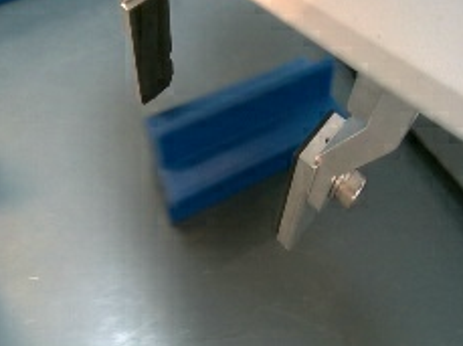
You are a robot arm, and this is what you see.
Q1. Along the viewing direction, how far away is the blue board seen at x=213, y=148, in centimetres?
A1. Around 15.7 centimetres.

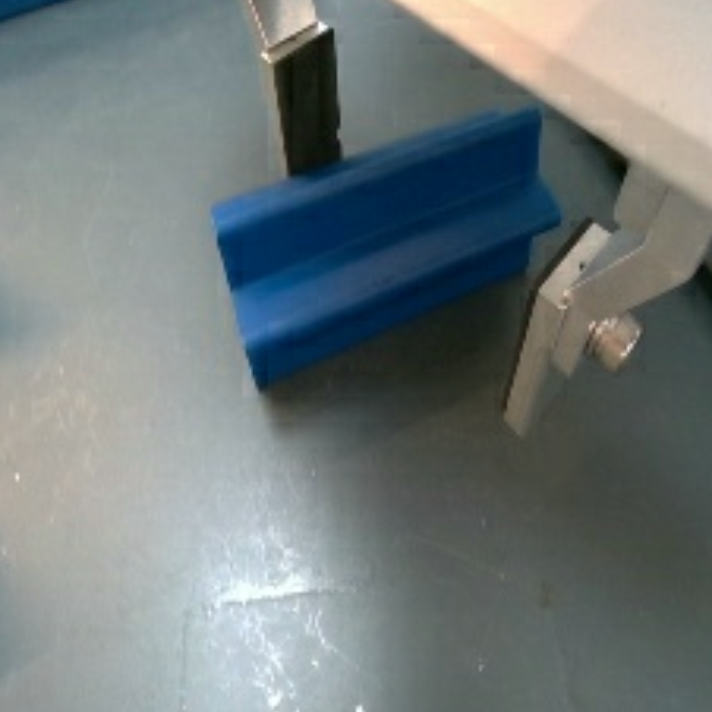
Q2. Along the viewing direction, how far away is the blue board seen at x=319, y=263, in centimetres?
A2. Around 14.5 centimetres.

